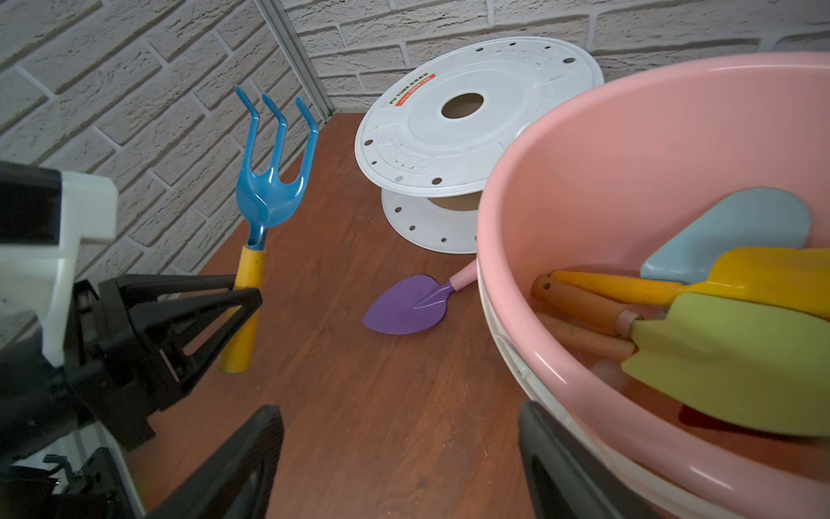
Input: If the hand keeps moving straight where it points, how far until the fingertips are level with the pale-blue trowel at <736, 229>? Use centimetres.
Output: about 12.3 cm
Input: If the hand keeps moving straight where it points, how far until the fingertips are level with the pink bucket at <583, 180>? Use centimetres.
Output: about 16.2 cm
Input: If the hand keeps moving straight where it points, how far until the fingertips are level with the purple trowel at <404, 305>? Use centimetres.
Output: about 22.9 cm
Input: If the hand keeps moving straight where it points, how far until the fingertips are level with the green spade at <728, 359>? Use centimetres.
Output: about 6.0 cm
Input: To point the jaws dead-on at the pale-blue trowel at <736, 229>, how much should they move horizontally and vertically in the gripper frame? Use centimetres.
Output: 22.7 cm right; 1.4 cm up
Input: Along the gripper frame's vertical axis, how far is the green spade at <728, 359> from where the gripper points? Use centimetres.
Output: 3.4 cm down
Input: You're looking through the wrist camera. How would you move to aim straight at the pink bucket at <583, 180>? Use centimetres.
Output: 13.9 cm right; 3.6 cm up
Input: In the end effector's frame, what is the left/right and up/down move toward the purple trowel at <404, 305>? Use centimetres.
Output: 0.2 cm right; 12.1 cm down
